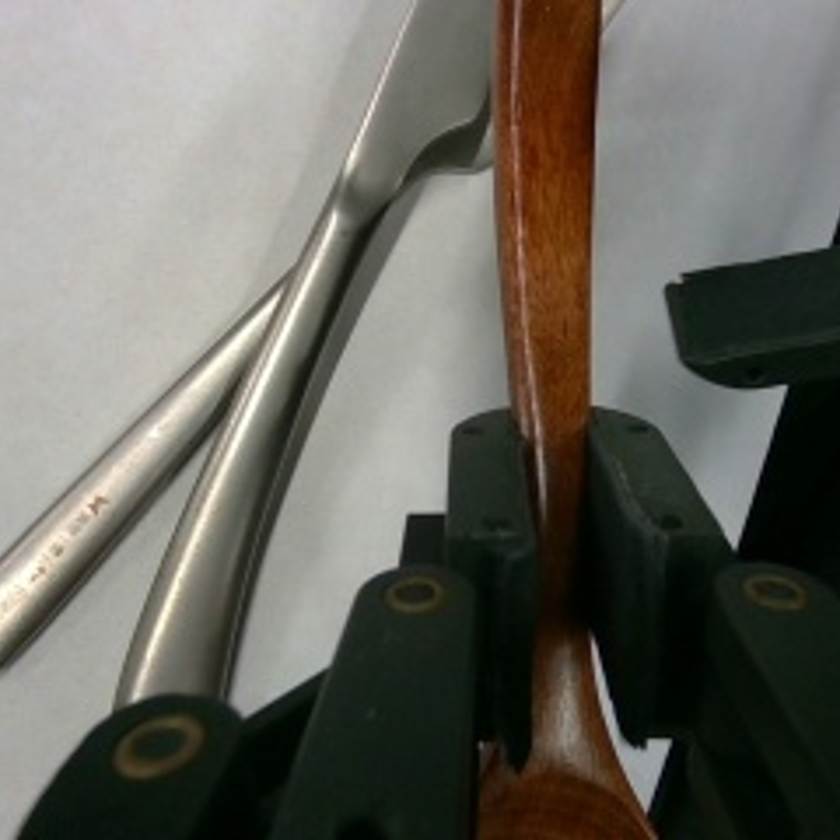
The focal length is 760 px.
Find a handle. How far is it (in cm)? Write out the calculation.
Pixel: (29, 582)
Endpoints: (102, 457), (146, 502)
Size in the image = √((146 − 102)² + (502 − 457)²) = 63 px
Physical size ≈ 1.1 cm
Depth = focal length × physical size / size in the image = 760 × 1.1 / 63 = 13.3 cm
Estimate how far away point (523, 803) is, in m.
0.080
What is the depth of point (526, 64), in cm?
9.5
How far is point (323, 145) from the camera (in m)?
0.160
